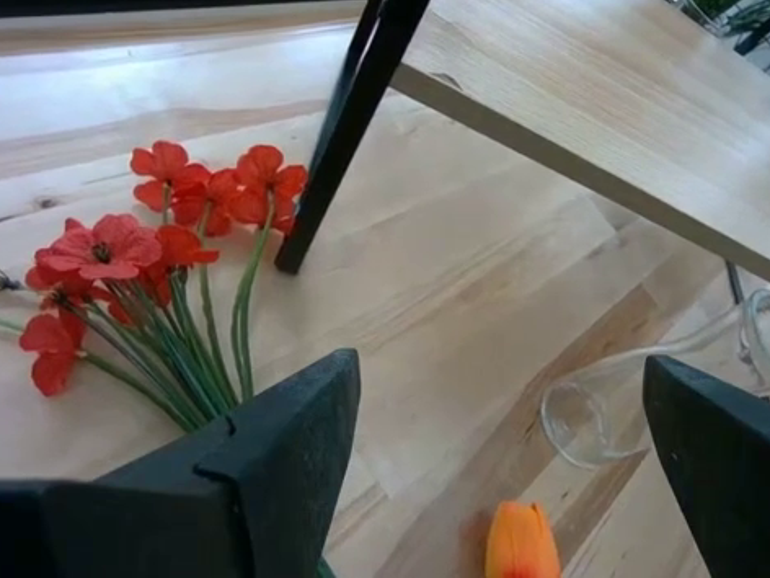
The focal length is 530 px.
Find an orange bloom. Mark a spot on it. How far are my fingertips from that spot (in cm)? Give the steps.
Where the fingertips would meet: pixel (511, 381), depth ≈ 11.0 cm
Orange bloom: pixel (526, 542), depth ≈ 25.0 cm
Forward = object depth − fingertip depth = 25.0 − 11.0 = 14.0 cm
Right of the fingertips ≈ 2.0 cm
Down from the fingertips ≈ 10.2 cm
Straight-line distance = √(forward² + right² + down²) = √(14.0² + 2.0² + 10.2²) = 17.4 cm
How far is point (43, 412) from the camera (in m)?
0.210
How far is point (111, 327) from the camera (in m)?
0.226
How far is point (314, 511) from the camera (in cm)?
8.3
